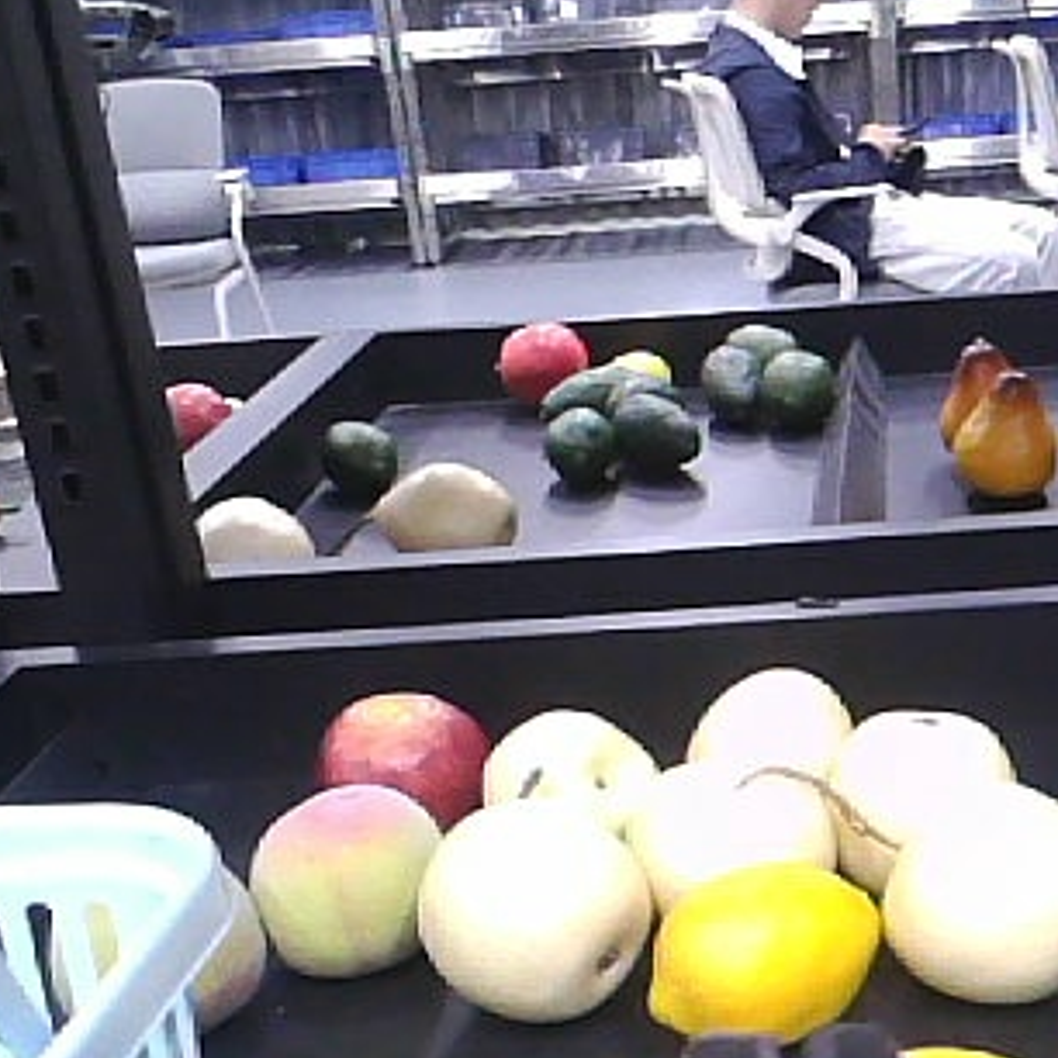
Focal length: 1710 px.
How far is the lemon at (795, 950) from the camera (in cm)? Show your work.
Actual size: about 7.8 cm
Edges: (656, 945), (874, 953)
Apparent size = sqrt((874 - 656)^2 + (953 - 945)^2) = 218 px
Depth = focal length * actual size / apparent size = 1710 * 7.8 / 218 = 61.2 cm
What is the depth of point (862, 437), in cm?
130.0
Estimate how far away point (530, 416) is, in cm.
153.6
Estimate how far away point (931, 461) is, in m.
1.323
